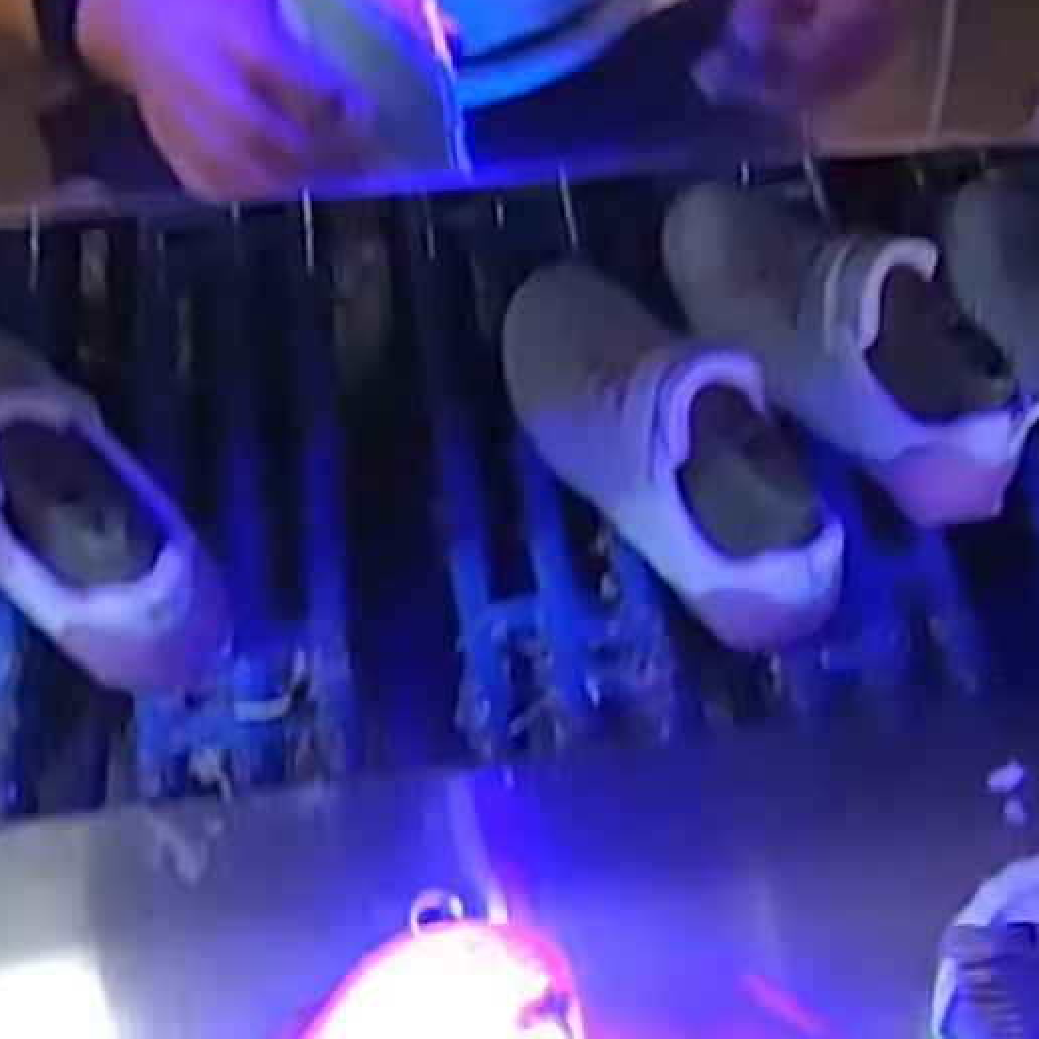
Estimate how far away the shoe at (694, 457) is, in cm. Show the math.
Edges: (522, 282), (836, 609)
Physical span across the view ≈ 21.0 cm
Span in pixels = √((836 - 522)² + (609 - 282)²) = 453 px
Focal length ≈ 1430 px
Depth = focal length · physical span / span in pixels = 1430 · 21.0 / 453 = 66.3 cm
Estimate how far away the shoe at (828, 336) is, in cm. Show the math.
Edges: (681, 194), (1013, 480)
Physical span across the view ≈ 21.4 cm
Span in pixels = √((1013 - 681)² + (480 - 194)²) = 438 px
Depth = focal length · physical span / span in pixels = 1430 · 21.4 / 438 = 69.9 cm
